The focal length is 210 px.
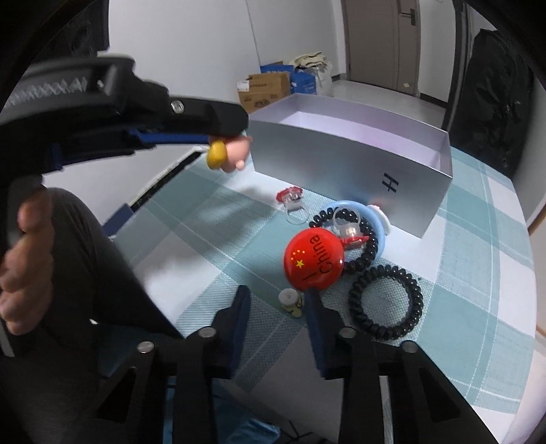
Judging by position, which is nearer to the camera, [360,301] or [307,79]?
[360,301]

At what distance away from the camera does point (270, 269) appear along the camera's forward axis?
0.477ft

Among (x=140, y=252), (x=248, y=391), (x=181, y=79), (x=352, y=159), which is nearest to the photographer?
(x=248, y=391)

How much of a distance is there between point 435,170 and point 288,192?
113mm

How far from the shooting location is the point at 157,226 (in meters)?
0.186

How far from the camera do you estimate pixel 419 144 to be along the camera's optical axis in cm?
16.8

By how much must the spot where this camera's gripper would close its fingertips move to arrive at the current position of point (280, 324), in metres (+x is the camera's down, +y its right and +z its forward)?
(0.017, 0.000, -0.009)

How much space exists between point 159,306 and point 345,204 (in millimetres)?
166

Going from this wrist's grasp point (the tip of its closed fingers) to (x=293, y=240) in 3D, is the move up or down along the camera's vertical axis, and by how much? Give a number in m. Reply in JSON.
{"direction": "up", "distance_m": 0.034}

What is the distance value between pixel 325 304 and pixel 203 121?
12.1cm

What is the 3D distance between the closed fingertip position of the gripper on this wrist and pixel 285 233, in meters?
0.052

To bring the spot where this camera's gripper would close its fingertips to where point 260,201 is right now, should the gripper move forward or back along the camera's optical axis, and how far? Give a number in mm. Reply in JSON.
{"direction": "forward", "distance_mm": 59}

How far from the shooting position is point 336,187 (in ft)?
0.555

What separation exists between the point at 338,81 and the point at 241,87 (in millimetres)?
1606

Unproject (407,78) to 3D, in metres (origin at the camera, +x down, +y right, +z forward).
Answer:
(-1.687, 1.374, 1.427)

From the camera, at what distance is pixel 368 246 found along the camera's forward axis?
129 millimetres

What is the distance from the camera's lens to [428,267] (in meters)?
0.127

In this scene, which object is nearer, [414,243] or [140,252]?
[414,243]

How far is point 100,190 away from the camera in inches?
26.34

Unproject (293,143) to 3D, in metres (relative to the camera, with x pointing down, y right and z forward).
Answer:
(-0.077, 0.013, 0.162)

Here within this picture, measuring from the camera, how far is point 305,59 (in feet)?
3.359

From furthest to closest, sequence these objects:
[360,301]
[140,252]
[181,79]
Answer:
[181,79] > [140,252] > [360,301]

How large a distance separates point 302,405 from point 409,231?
14.8 centimetres

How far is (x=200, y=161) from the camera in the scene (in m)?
0.247

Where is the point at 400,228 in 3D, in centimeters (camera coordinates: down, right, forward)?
(-0.7, 10.1, 15.3)

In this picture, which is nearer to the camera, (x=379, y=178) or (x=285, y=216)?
(x=379, y=178)

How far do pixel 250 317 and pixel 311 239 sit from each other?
63 mm
